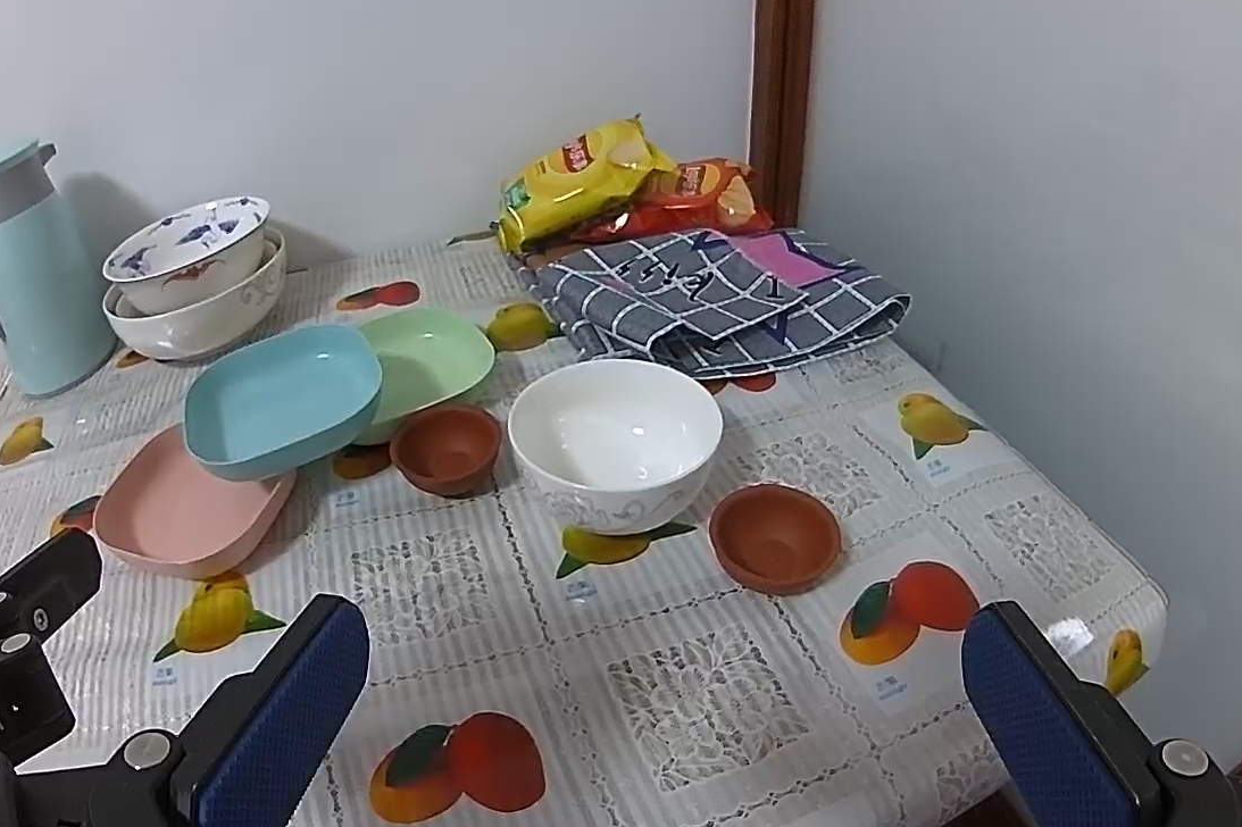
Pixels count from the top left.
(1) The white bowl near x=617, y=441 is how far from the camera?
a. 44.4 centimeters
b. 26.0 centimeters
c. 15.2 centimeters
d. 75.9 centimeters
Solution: a
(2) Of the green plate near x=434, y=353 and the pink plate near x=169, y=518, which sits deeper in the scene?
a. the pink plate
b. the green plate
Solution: b
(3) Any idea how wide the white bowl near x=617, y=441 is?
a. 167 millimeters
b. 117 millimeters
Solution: b
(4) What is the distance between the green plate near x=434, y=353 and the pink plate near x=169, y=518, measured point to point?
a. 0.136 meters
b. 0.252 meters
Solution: b
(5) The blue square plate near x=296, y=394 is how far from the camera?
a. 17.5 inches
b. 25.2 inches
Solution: a
